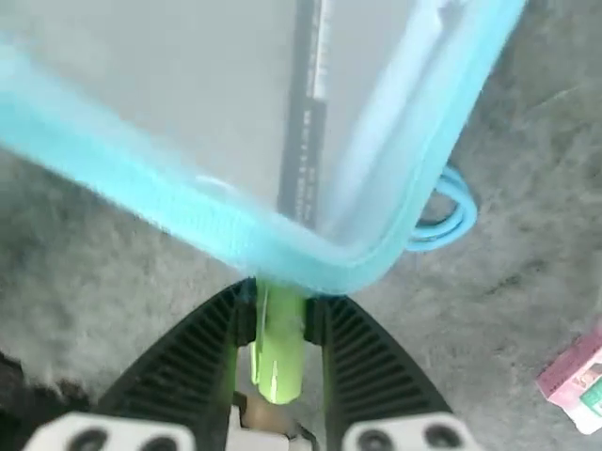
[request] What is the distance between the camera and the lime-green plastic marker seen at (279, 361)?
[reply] About 134 mm
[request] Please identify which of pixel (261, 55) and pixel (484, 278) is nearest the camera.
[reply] Pixel (261, 55)
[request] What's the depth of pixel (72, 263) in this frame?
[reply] About 234 mm
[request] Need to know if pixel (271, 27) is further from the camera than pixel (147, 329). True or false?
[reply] False
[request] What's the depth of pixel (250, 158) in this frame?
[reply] About 200 mm
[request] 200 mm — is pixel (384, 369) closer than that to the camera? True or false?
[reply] True
